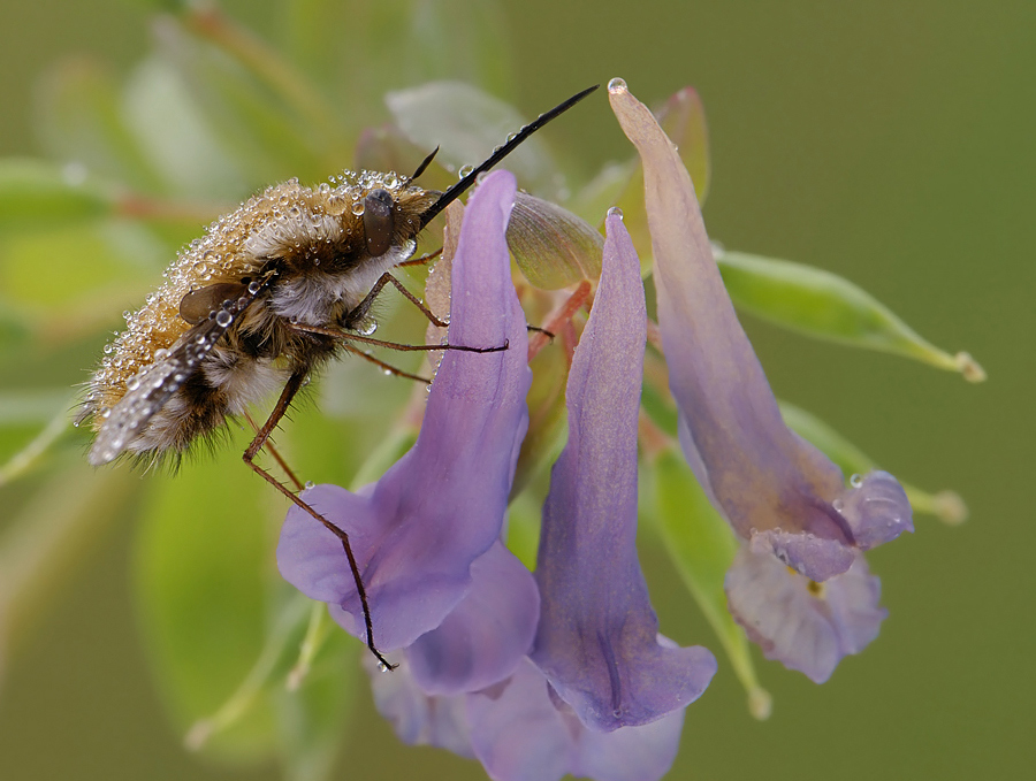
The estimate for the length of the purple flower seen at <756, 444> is two centimetres.
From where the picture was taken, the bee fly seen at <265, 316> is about five centimetres away.
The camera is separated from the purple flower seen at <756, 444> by five centimetres.
